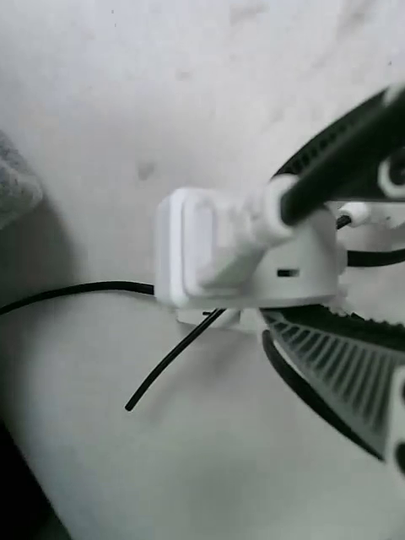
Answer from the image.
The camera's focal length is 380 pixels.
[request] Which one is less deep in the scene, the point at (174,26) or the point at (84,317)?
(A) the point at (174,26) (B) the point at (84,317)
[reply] (A)
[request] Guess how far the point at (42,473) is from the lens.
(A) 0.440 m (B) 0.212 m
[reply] (B)
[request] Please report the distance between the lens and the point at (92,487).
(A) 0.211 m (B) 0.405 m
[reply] (A)
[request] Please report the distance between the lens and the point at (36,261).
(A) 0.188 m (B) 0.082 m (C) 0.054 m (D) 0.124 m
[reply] (A)
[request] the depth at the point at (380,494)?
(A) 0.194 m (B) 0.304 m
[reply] (A)
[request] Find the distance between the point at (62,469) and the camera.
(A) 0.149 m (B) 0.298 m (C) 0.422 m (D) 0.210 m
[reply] (D)
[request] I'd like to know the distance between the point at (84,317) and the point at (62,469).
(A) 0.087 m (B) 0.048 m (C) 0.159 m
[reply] (A)
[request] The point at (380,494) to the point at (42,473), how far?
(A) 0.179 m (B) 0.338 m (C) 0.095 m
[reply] (A)
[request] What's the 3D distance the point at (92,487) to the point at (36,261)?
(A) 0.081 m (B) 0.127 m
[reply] (B)
